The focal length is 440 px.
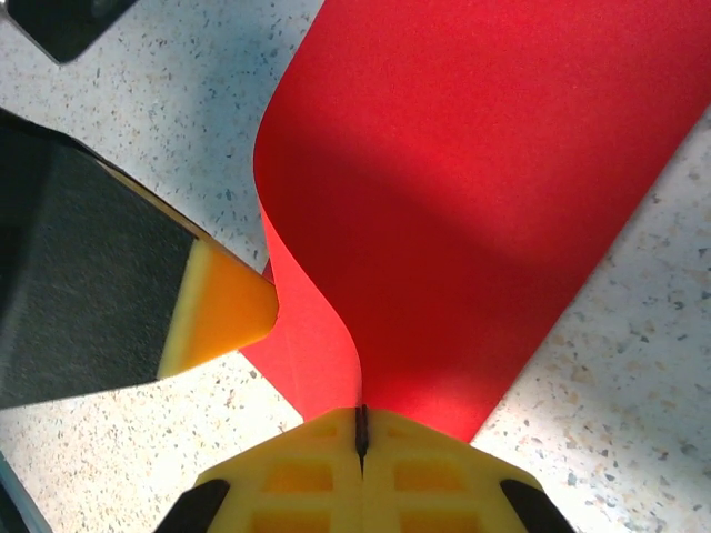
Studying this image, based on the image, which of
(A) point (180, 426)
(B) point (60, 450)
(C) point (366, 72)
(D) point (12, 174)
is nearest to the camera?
(D) point (12, 174)

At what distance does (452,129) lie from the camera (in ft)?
0.406

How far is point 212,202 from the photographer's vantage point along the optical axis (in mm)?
188

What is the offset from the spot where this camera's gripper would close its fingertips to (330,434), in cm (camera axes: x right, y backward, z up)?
(-0.6, 1.5, 0.5)

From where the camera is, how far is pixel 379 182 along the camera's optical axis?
13.8cm

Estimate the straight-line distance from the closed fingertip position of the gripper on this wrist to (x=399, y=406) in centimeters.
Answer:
4.3

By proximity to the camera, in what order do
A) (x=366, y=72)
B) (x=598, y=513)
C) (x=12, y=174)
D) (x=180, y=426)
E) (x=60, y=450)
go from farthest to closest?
(x=60, y=450) → (x=180, y=426) → (x=366, y=72) → (x=598, y=513) → (x=12, y=174)

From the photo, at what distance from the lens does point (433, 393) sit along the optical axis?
0.128m

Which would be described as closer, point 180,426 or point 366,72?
point 366,72

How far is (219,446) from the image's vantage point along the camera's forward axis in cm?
18.9

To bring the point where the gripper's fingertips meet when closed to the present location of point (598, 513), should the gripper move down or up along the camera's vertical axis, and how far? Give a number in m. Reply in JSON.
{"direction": "down", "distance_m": 0.025}

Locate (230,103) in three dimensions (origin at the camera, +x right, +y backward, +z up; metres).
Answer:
(-0.053, -0.180, 0.069)

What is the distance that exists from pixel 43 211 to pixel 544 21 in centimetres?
12.5

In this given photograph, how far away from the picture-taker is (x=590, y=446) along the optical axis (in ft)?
0.352

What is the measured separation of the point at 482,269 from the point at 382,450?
0.211 ft

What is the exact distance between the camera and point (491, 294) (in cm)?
11.8

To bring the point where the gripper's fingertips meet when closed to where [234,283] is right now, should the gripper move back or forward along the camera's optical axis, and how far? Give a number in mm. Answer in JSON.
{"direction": "forward", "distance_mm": 21}

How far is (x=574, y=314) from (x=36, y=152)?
0.415 feet

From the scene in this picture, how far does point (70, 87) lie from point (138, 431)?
209mm

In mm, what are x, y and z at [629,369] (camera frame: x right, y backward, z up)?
(64, -102, -23)

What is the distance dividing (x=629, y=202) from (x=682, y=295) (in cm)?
2.4

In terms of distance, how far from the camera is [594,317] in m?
0.106

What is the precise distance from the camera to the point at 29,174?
87 mm

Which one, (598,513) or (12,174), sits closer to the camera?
(12,174)

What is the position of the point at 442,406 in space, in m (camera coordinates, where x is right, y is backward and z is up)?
(0.025, -0.127, -0.040)

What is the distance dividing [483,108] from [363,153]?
0.040 metres

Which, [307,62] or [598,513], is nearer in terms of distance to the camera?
[598,513]
